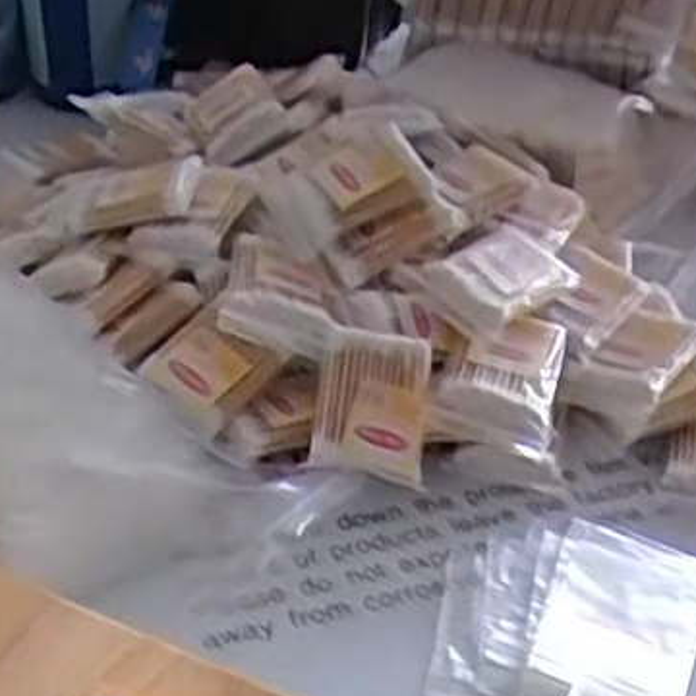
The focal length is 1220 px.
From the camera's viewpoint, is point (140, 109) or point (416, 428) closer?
point (416, 428)

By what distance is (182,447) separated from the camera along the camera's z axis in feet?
2.026

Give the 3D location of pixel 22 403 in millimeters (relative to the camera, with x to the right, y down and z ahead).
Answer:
(-166, 28, 613)

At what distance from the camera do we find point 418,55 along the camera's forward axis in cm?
99.4

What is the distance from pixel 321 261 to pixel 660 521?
0.771 feet

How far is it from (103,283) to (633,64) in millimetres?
493

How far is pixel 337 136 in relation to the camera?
77.8 cm

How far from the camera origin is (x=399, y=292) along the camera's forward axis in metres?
0.691

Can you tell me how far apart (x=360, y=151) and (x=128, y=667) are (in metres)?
0.367

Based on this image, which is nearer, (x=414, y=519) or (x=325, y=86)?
(x=414, y=519)

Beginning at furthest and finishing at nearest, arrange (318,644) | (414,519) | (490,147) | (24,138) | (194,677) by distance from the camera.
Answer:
(24,138)
(490,147)
(414,519)
(318,644)
(194,677)

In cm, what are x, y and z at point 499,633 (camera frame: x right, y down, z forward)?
(7.1, 13.4, 57.4)

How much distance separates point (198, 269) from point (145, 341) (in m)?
0.054

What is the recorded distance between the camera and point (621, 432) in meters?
0.684

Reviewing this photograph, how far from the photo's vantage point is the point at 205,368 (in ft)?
2.180

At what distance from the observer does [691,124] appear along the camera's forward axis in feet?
2.956

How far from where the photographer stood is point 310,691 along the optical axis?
554 mm

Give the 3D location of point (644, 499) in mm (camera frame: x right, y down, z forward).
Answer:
(158, 81, 660)

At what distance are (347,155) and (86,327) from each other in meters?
0.189

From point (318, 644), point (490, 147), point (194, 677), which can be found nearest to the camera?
point (194, 677)

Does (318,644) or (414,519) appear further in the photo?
(414,519)

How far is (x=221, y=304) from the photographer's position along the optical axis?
0.661m

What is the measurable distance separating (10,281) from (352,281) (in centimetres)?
19.5
